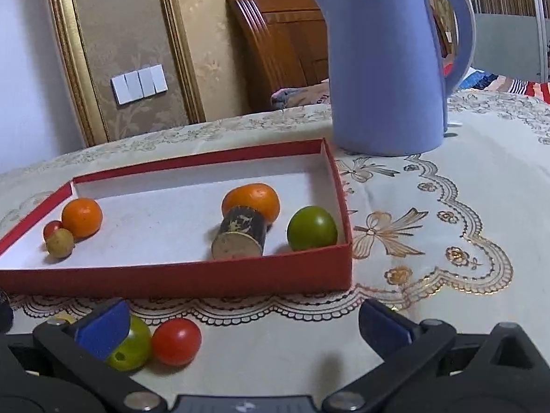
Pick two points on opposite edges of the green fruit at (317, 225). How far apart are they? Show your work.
Physical span ≈ 3.4 cm
Edges: (286, 231), (336, 223)
Span in pixels = sqrt((336 - 286)^2 + (231 - 223)^2) = 51 px
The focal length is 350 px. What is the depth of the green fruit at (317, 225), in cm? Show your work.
Depth = focal length * physical span / span in pixels = 350 * 3.4 / 51 = 23.3 cm
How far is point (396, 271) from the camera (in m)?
0.206
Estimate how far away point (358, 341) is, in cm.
16.7
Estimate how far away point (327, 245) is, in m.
0.219
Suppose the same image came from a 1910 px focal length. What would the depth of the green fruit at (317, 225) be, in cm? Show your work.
Depth = focal length * physical span / span in pixels = 1910 * 3.4 / 51 = 127.3 cm
